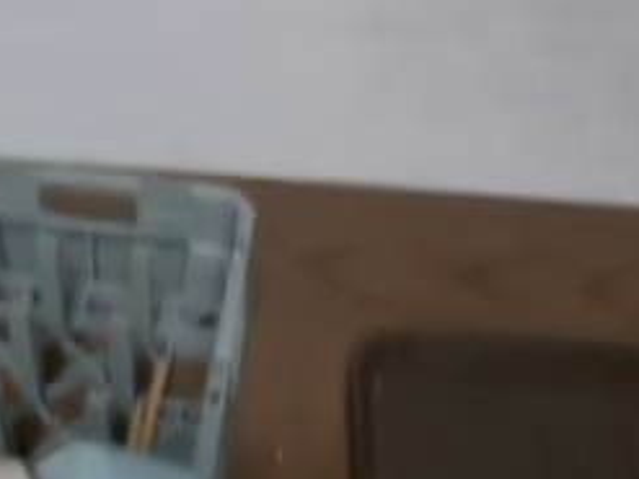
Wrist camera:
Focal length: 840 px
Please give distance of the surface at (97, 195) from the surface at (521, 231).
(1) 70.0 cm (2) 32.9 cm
(2) 32.9 cm
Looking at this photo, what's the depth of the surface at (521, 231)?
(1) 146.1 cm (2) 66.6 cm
(2) 66.6 cm
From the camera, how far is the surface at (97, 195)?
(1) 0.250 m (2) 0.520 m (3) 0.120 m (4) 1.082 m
(2) 0.520 m
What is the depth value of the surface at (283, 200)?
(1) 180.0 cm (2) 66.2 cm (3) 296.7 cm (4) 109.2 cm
(2) 66.2 cm
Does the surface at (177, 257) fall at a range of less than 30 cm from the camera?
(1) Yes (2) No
(2) No
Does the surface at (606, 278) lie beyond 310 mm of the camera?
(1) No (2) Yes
(2) Yes
